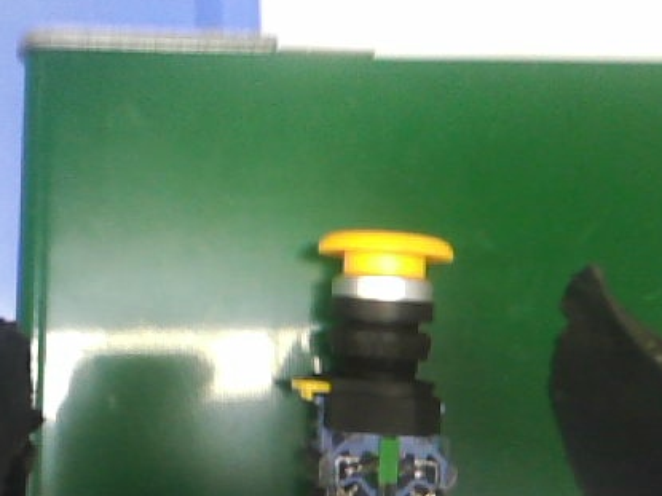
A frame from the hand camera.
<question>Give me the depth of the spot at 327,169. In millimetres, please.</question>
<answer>247</answer>
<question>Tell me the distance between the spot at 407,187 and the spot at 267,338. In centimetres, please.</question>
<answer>6.6</answer>
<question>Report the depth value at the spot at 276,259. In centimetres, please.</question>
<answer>24.0</answer>
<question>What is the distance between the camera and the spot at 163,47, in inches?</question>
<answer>9.5</answer>
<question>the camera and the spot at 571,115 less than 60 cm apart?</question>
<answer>yes</answer>
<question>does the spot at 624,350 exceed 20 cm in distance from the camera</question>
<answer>no</answer>
